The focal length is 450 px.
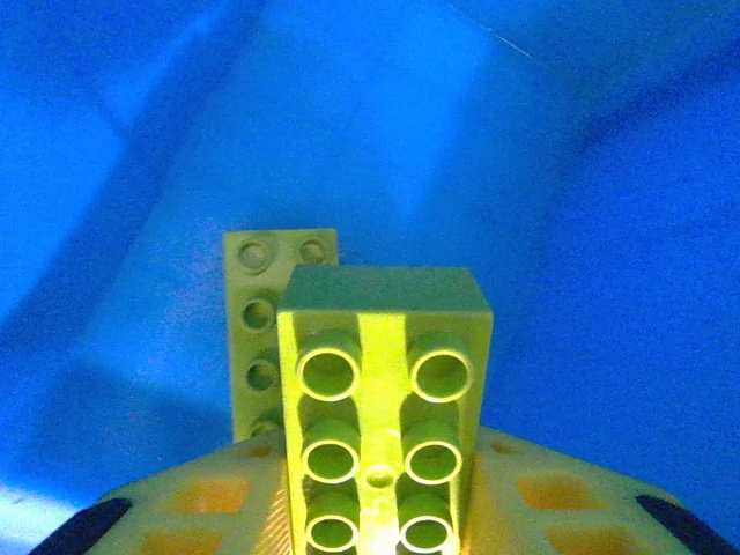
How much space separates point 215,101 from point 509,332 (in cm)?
12.6

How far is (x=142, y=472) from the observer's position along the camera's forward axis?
12.9 centimetres

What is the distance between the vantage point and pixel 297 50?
0.153m

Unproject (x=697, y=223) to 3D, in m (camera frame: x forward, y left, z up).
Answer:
(0.114, -0.083, 0.015)

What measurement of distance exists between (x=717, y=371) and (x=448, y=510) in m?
0.063

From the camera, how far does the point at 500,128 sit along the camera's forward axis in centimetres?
16.9

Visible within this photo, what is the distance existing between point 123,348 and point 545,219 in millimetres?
149

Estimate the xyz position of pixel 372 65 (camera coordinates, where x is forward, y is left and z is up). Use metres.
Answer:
(0.159, 0.000, 0.076)

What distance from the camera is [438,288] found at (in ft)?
0.247

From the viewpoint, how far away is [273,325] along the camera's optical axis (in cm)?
12.5

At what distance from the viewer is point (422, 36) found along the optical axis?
0.538 feet

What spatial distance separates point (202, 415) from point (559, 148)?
0.519 feet

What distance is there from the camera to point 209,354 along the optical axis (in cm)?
13.6

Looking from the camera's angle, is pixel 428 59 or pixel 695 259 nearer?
pixel 695 259

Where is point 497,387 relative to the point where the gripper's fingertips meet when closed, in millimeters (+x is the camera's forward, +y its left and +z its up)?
(64, -42, -2)

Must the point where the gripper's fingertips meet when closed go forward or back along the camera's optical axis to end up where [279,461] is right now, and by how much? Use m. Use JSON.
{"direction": "back", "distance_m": 0.019}

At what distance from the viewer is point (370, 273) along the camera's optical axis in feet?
0.263

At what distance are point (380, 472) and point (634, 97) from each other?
163mm

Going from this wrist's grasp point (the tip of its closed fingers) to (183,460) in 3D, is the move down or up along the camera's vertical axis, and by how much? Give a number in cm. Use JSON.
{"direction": "down", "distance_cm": 1.8}

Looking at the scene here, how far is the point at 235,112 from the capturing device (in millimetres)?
145

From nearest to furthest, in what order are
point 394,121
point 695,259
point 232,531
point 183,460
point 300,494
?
point 232,531 < point 300,494 < point 695,259 < point 183,460 < point 394,121

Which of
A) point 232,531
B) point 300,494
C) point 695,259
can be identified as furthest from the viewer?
point 695,259

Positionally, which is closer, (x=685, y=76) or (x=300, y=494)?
(x=300, y=494)

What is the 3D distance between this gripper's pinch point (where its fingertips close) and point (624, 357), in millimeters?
68

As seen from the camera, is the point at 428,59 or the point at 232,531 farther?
the point at 428,59

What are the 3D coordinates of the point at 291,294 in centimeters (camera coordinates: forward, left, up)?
(7.2, 1.3, -0.2)

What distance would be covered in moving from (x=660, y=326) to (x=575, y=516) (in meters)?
0.070
